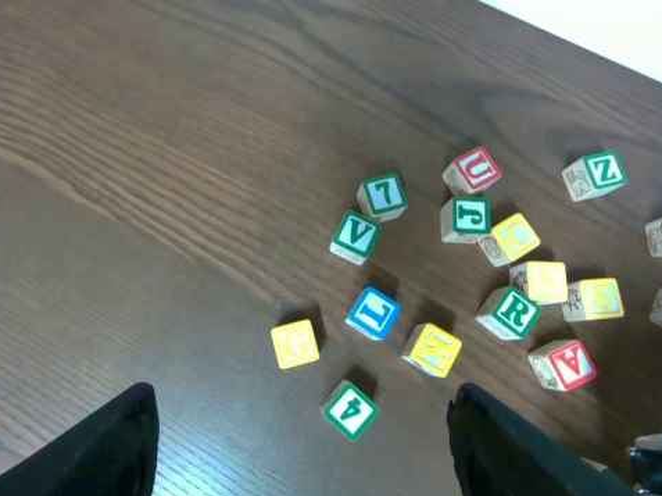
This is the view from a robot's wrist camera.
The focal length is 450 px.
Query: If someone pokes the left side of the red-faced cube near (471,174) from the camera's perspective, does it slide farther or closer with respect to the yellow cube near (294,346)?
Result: farther
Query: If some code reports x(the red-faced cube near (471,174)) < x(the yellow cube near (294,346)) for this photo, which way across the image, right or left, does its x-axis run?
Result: left
